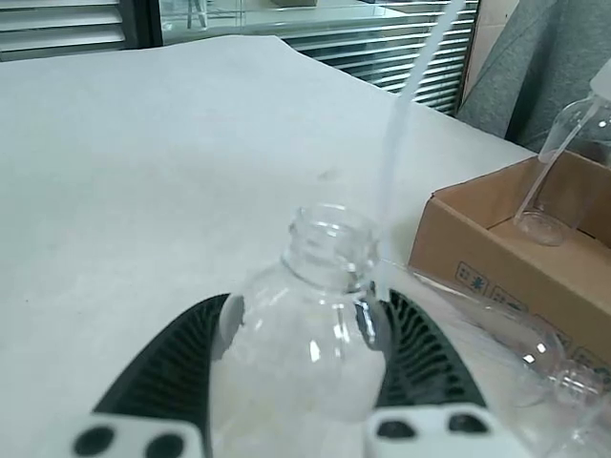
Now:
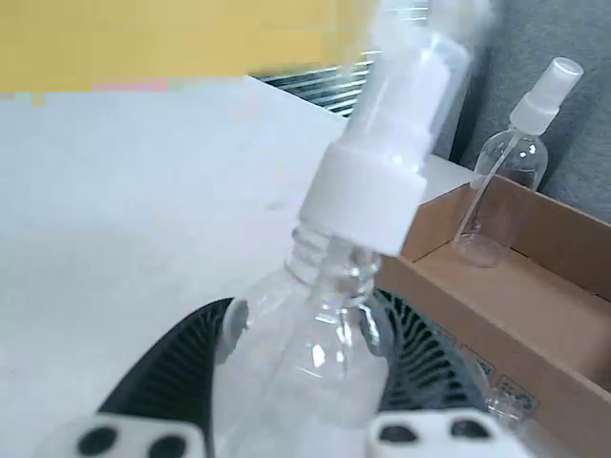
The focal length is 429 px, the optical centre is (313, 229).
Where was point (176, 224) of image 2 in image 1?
[228, 190]
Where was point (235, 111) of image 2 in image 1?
[284, 86]
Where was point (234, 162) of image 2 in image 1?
[284, 134]
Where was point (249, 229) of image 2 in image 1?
[300, 198]
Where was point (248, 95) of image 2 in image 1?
[297, 71]
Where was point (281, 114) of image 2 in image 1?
[330, 91]
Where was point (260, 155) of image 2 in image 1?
[309, 128]
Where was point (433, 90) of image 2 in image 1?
moved
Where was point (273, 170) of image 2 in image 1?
[323, 143]
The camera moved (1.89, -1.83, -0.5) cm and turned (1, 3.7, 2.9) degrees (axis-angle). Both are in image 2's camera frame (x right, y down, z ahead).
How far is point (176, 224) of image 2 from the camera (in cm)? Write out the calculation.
In image 1: (228, 190)
Lens distortion: small
Without the rotation = (228, 190) rotated by (-1, -3.7, -2.9) degrees = (197, 202)
Disparity in y = 202 - 224 = -22 px
Pixels from centre = 202 - 229 = -27 px
Depth = (focal length · move down - pixels from centre · move ahead) / disparity = (429 · (-1.83) - (-27) · (-0.5)) / (-22) = (-785.07 - 13.5) / (-22) = -798.57 / (-22) = 36.3 cm
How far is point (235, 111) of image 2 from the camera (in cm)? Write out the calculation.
In image 1: (284, 86)
Lens distortion: small
Without the rotation = (284, 86) rotated by (-1, -3.7, -2.9) degrees = (249, 96)
Disparity in y = 96 - 111 = -15 px
Pixels from centre = 96 - 229 = -133 px
Depth = (focal length · move down - pixels from centre · move ahead) / disparity = (429 · (-1.83) - (-133) · (-0.5)) / (-15) = (-785.07 - 66.5) / (-15) = -851.57 / (-15) = 56.8 cm
